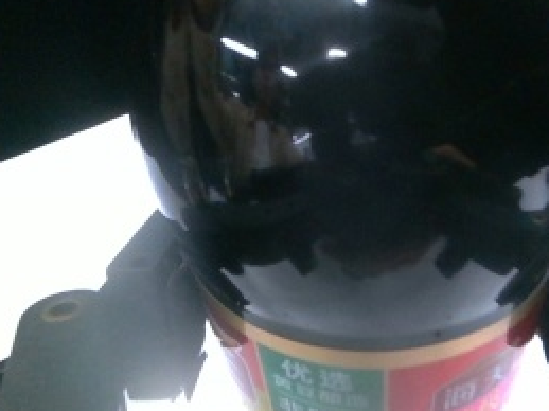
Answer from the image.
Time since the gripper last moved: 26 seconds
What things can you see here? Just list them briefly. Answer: A bottle, dark gripper parts, a bright white surface
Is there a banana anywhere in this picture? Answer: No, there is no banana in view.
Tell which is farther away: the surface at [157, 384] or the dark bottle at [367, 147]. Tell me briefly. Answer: It's the surface at [157, 384].
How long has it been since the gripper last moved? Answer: It has been 26 seconds since the gripper last moved.
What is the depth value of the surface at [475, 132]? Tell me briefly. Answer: 4.4 cm from the camera.
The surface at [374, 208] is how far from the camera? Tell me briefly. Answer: 4.7 cm or so.
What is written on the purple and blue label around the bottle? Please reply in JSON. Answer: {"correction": "The label is not purple and blue; it is mainly red and green with a gold-coloured border.", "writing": "Pale Chinese characters, including 优选"}
